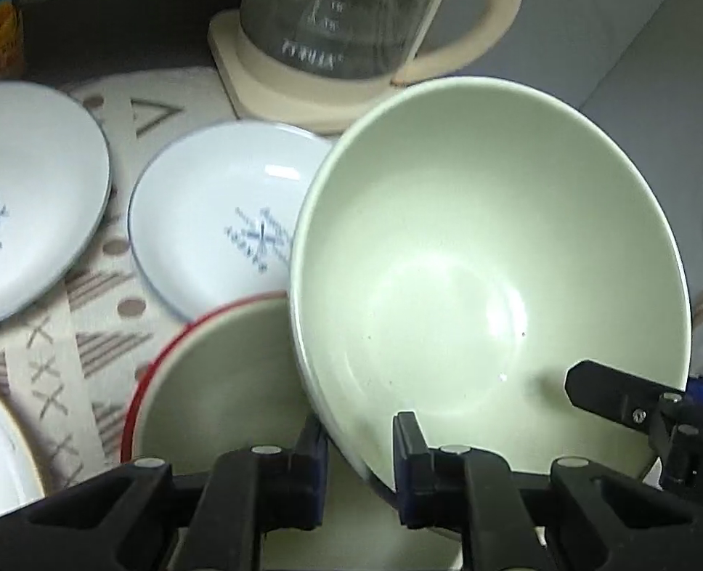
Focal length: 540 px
Input: What is the depth value of point x=696, y=412 (millimetres)?
Output: 139 millimeters
Input: Looking at this photo, what's the depth of point x=66, y=386 (millimetres)?
Output: 278 millimeters
Input: What distance is point x=560, y=306 from the camera at (millimetres)?
Output: 215 millimeters
Input: Is it point x=365, y=342 or point x=45, y=53 that's farther from the camera?
Output: point x=45, y=53
Input: Estimate the distance between the camera and point x=484, y=130. (Unit: millimetres)
Output: 187 millimeters
Input: what is distance between point x=66, y=386 and point x=45, y=53
(Unit: millimetres)
Output: 301 millimeters
